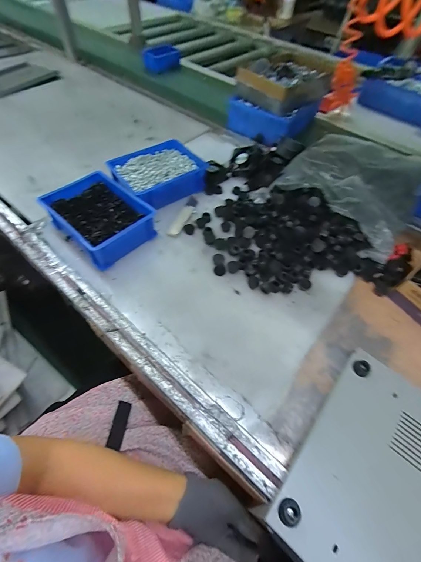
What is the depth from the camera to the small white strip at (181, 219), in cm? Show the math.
Edge pixels: (191, 206), (171, 236)
True size across the line of sight ≈ 8.1 cm
Size in pixels = √((191 − 171)² + (236 − 206)²) = 36 px
Focal length ≈ 260 px
Depth = focal length × true size ÷ size in pixels = 260 × 8.1 ÷ 36 = 58.5 cm
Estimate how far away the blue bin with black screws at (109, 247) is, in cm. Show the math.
Edge pixels: (79, 179), (129, 253)
True size across the line of sight ≈ 18.6 cm
Size in pixels = √((129 − 79)² + (253 − 179)²) = 89 px
Depth = focal length × true size ÷ size in pixels = 260 × 18.6 ÷ 89 = 54.3 cm
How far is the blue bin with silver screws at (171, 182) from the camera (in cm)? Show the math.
Edge pixels: (124, 187), (202, 160)
True size across the line of sight ≈ 20.2 cm
Size in pixels = √((202 − 124)² + (187 − 160)²) = 83 px
Depth = focal length × true size ÷ size in pixels = 260 × 20.2 ÷ 83 = 63.3 cm
